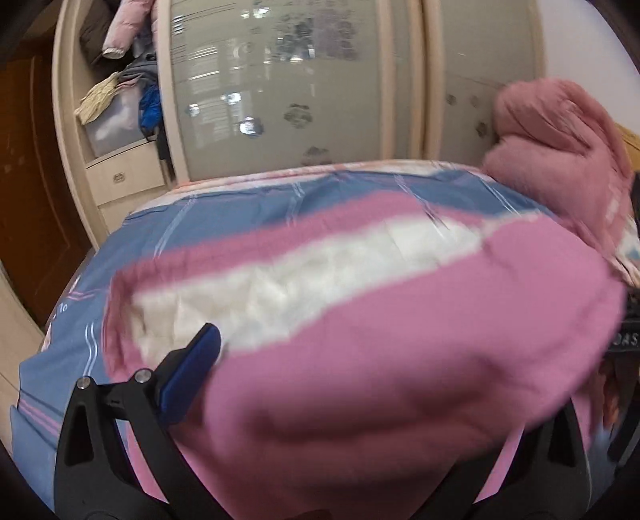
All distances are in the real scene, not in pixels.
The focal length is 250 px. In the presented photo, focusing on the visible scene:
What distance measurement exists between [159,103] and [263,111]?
400 mm

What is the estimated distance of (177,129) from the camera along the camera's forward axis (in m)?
0.672

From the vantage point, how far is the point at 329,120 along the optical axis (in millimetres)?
780

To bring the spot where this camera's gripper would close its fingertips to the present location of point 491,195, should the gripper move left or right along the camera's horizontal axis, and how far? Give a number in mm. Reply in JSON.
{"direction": "right", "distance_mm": 537}

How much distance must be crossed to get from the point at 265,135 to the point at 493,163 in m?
0.873

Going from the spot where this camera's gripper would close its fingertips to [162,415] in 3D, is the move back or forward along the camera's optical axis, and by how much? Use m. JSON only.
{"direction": "back", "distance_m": 0.078}

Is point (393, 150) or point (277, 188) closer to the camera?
point (277, 188)

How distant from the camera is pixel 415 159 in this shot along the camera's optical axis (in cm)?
93.4

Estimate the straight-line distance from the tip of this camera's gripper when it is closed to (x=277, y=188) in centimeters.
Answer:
59.7

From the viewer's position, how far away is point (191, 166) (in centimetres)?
77.5

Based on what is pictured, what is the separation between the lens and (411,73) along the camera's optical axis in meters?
0.716

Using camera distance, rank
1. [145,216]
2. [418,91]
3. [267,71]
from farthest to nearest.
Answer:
[418,91] → [267,71] → [145,216]

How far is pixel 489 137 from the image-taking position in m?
0.881

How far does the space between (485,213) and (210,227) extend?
26.39 inches

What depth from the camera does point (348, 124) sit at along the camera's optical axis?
79.8 centimetres

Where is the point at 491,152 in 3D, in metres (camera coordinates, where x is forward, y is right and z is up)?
(0.767, 0.697, 0.417)

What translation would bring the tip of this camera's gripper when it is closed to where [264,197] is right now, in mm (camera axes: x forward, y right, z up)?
(470, -143, 178)

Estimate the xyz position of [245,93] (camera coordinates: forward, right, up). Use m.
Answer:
(0.667, -0.254, 0.540)

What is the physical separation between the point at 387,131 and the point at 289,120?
1.196ft

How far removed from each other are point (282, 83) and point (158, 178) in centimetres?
60.6

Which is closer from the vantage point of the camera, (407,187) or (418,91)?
(407,187)

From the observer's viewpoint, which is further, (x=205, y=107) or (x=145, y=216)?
(x=205, y=107)

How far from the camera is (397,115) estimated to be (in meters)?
0.819

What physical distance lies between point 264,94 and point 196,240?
566 millimetres

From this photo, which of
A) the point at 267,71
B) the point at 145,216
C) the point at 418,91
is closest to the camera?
the point at 145,216

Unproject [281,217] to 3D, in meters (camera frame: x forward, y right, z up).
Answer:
(0.476, -0.077, 0.072)

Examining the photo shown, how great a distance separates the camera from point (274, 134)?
2.551 feet
